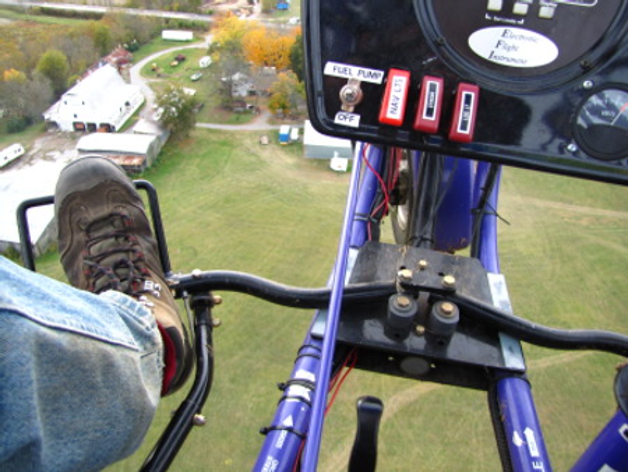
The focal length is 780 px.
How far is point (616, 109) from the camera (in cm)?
89.3
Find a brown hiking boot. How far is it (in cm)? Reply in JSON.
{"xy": [116, 252], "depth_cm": 92.1}
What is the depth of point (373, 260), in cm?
90.9
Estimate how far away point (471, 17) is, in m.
0.89
